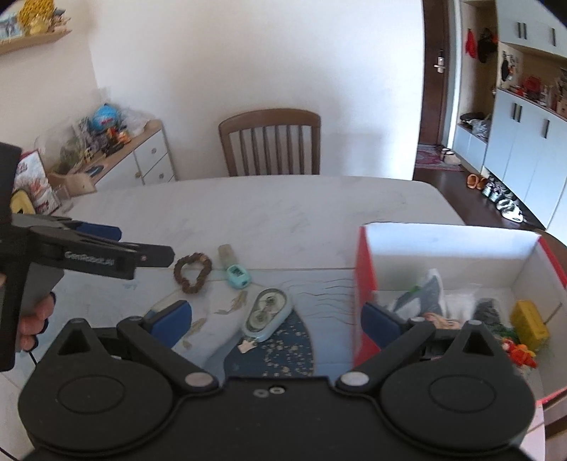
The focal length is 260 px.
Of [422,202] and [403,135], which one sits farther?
[403,135]

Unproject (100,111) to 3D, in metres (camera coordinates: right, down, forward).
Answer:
(-0.873, -0.641, 0.959)

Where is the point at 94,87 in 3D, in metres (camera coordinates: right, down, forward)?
(-0.956, -0.802, 0.942)

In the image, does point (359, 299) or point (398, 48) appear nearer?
point (359, 299)

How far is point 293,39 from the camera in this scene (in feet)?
2.88

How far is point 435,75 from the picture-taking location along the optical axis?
204.8 centimetres

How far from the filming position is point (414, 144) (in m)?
1.15

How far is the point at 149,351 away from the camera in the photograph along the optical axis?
0.217ft

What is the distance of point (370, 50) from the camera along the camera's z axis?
0.88 m

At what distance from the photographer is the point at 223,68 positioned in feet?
3.19

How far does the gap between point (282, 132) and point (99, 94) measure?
101.1 centimetres

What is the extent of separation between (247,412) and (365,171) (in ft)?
4.52

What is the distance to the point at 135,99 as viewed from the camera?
1045mm

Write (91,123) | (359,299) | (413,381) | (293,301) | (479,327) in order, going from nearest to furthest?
(413,381) → (479,327) → (359,299) → (293,301) → (91,123)

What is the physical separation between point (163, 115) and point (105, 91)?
0.39 m

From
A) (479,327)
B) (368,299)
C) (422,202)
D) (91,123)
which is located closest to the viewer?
(479,327)

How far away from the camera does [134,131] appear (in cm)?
102.6

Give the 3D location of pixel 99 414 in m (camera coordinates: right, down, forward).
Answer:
(-0.037, 0.036, 0.037)

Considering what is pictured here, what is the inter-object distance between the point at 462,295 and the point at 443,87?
9.909 feet

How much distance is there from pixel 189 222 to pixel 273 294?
0.840 ft

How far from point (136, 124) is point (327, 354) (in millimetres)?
1252

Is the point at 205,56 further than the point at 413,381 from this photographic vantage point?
Yes

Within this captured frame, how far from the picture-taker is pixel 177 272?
37.9cm
